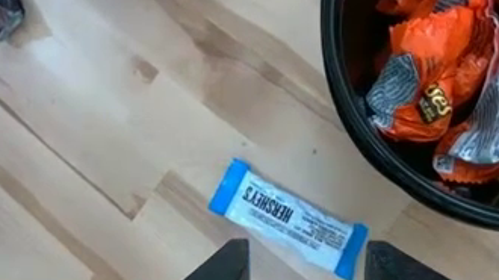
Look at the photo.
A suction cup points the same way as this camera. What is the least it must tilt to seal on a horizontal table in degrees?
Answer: 16
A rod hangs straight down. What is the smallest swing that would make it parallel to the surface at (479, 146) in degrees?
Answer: 59
